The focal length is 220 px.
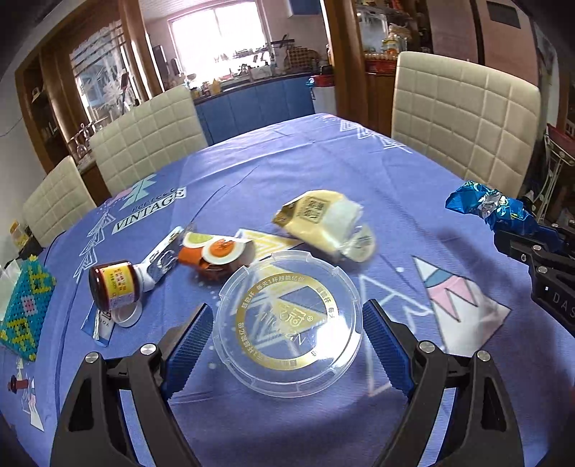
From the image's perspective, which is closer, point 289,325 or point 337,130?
point 289,325

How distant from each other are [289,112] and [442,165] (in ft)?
9.105

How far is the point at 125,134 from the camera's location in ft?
1.623

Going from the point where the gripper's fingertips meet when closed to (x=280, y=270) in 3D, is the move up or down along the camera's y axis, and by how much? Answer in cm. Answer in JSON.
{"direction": "up", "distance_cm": 1.9}

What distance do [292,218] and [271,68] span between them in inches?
135.49

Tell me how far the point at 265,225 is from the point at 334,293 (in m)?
0.136

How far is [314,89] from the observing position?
164.2cm

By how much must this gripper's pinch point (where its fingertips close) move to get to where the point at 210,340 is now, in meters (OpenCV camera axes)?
(-0.059, 0.040, 0.021)

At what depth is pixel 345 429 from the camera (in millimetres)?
93

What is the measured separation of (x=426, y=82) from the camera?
0.332m

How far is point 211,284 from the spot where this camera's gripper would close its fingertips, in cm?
9.3

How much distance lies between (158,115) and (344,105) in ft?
5.302

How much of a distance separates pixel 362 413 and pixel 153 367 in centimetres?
11.6

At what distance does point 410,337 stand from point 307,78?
324.2 centimetres

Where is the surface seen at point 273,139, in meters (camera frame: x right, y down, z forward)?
(-0.029, -0.216, 0.420)

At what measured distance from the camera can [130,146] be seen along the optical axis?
521 millimetres

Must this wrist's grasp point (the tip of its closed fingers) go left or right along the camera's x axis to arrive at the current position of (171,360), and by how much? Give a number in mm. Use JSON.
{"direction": "left", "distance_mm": 43}

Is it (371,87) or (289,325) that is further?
(371,87)

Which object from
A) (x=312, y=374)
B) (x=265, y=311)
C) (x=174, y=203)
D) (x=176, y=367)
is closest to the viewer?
(x=176, y=367)

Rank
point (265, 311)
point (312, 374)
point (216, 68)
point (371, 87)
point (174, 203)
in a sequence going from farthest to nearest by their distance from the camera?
point (216, 68)
point (371, 87)
point (174, 203)
point (265, 311)
point (312, 374)

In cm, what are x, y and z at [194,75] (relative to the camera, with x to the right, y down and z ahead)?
(-129.7, -234.4, 221.5)

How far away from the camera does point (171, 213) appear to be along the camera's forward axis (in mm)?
296

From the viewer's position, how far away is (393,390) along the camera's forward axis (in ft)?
0.340

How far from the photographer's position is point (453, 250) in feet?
0.535

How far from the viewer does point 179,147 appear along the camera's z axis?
58.8 centimetres

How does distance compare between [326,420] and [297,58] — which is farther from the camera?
[297,58]

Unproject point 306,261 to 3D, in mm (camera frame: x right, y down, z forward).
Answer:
(11, 10, 129)
